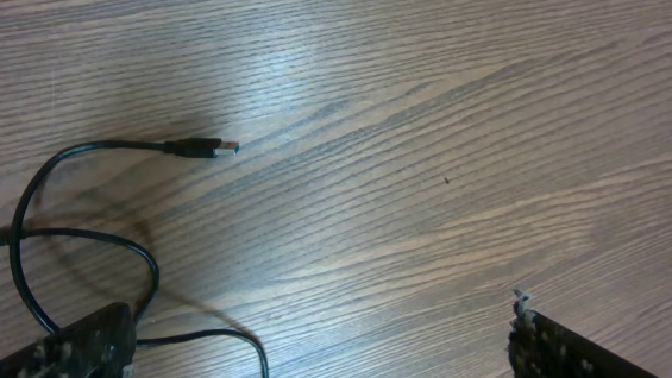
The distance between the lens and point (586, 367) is 0.07 m.
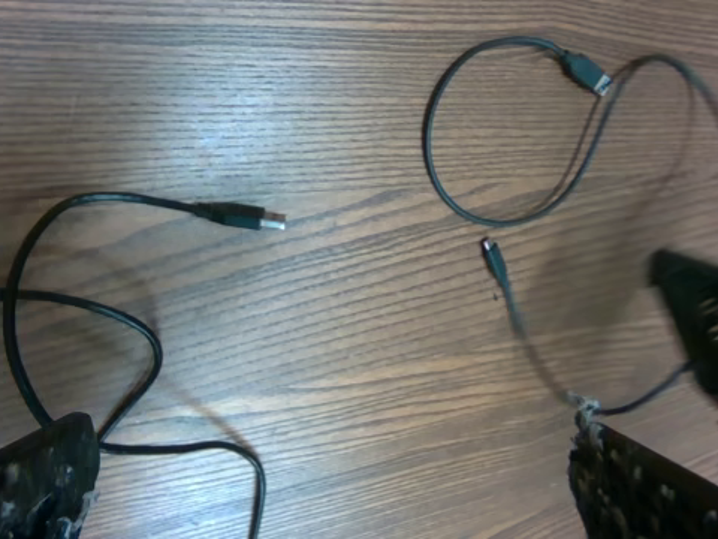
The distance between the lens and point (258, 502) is 0.32 m.
